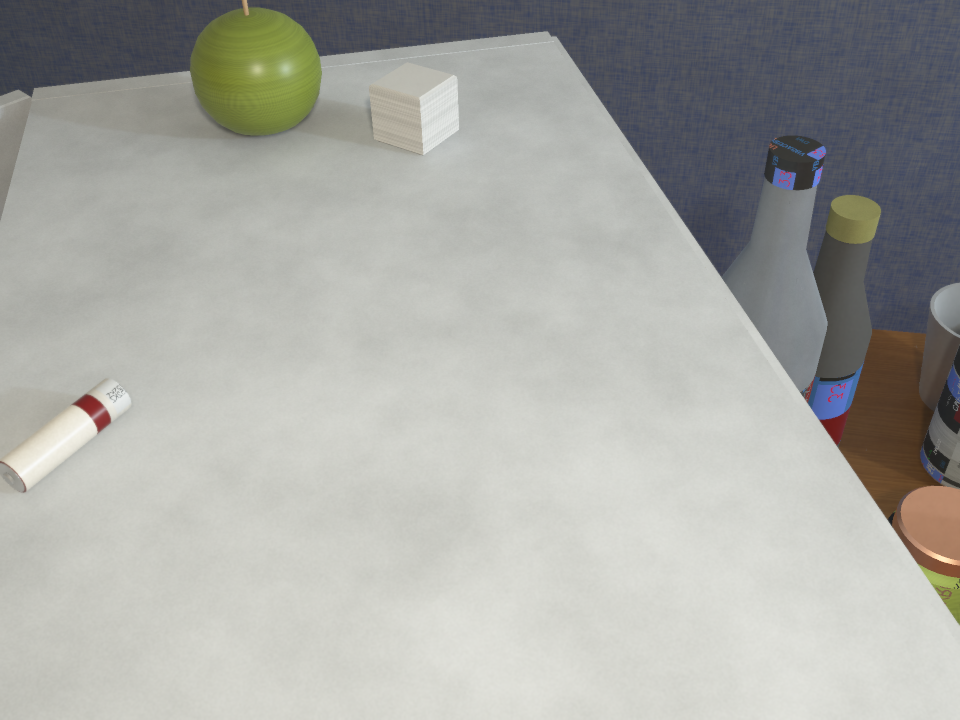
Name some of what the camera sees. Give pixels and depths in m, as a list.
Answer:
- battery (64, 435): 0.360 m

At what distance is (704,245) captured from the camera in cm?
125.6

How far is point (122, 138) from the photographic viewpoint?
21.75 inches

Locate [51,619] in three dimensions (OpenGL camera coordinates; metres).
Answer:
(-0.133, -0.081, -0.315)

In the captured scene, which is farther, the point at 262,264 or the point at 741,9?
the point at 741,9

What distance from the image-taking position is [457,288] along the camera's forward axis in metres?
0.44

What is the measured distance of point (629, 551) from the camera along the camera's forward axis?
0.33m

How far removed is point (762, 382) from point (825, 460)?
1.73 inches

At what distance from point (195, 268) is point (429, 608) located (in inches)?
8.54

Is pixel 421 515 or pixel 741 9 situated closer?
pixel 421 515

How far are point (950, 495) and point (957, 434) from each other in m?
0.12

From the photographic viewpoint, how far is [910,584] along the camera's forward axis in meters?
0.32

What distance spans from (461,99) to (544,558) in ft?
1.08

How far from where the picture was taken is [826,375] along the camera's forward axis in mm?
685

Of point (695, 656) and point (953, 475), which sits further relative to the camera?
point (953, 475)

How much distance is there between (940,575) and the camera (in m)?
0.60

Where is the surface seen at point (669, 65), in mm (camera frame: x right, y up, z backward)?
(209, 324, -1115)

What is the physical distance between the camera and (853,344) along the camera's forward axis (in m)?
0.67
